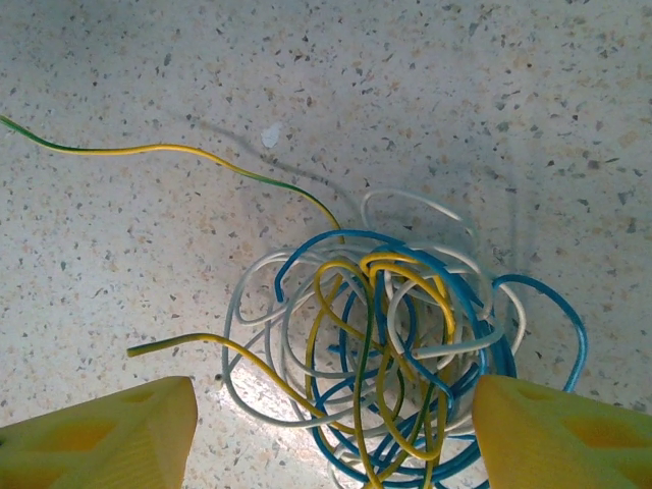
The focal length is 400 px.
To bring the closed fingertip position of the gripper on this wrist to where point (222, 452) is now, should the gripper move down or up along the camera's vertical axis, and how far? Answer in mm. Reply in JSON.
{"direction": "down", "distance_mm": 44}

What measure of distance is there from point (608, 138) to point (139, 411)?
0.143m

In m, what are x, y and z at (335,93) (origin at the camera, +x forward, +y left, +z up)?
(0.147, -0.003, 0.057)

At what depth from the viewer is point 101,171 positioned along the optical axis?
17.9 cm

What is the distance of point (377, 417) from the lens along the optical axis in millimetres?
135

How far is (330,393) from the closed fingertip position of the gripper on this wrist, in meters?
0.037

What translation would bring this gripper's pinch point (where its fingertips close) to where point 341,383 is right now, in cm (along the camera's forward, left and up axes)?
(3.4, -0.3, -0.8)

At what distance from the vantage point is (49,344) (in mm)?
182

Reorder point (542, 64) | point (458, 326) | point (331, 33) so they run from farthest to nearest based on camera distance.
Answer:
point (331, 33) > point (542, 64) > point (458, 326)

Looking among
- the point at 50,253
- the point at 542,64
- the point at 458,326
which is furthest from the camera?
the point at 50,253

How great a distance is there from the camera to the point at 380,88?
0.142 metres

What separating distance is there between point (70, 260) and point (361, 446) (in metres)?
0.157

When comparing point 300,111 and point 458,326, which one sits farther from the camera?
point 300,111

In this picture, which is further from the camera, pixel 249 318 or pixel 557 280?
pixel 249 318

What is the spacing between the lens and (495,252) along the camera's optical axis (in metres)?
0.127

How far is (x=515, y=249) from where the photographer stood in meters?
0.125

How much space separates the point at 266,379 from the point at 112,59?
15.9 centimetres

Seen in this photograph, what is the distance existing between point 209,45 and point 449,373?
0.156 m

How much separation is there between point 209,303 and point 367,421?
0.244ft

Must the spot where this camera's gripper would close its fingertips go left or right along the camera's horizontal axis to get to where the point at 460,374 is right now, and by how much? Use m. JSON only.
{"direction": "right", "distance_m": 0.037}

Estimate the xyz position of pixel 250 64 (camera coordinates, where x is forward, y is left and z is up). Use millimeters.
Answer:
(159, 31, 74)

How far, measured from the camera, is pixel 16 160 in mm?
197

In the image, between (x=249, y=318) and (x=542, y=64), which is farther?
(x=249, y=318)

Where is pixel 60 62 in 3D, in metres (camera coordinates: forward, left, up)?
(0.191, 0.129, 0.090)

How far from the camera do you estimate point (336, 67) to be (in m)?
0.147

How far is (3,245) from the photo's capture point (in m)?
0.196

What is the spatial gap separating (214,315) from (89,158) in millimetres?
97
